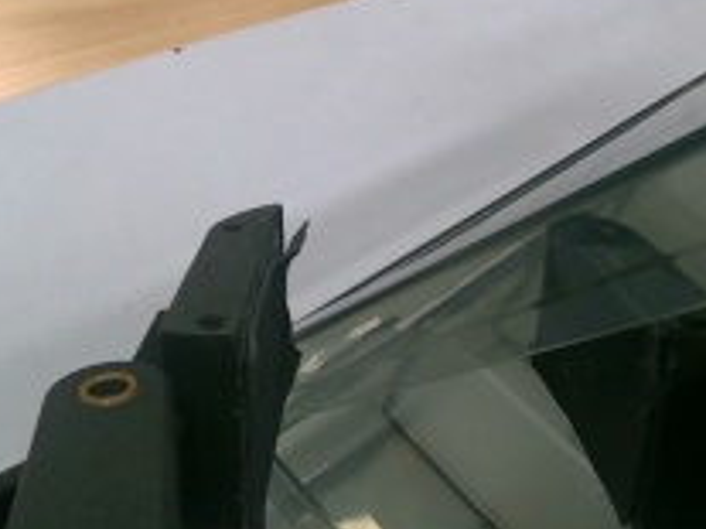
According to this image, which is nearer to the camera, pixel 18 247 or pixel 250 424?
pixel 250 424

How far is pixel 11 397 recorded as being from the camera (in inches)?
7.16

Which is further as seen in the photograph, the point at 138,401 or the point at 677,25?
the point at 677,25

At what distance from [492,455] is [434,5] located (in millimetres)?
234

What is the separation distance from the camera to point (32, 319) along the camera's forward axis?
0.649 feet

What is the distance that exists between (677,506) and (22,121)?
23.2 centimetres

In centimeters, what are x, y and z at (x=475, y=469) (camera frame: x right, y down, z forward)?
(3.2, 5.3, 19.3)

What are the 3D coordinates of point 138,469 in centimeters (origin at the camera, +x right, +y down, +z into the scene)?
(-1.8, 1.7, 6.2)

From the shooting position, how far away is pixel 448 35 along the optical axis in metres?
0.337

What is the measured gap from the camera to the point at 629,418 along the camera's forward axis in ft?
0.279

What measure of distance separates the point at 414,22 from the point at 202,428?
29.4cm

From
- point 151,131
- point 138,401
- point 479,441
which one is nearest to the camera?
point 138,401

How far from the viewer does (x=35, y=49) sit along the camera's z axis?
307mm

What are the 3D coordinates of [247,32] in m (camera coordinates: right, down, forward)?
(-0.044, -0.096, 0.306)

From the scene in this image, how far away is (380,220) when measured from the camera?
24.9 cm

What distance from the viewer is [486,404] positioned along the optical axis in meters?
0.206

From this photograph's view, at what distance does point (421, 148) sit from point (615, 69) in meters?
0.127

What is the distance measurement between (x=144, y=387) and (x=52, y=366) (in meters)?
0.131

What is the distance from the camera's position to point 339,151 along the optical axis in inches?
10.55

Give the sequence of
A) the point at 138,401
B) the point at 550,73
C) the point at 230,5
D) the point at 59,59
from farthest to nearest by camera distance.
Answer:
the point at 230,5, the point at 550,73, the point at 59,59, the point at 138,401

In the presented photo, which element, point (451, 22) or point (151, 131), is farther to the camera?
point (451, 22)

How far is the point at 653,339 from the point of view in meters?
0.079

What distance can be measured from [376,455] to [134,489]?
0.443ft
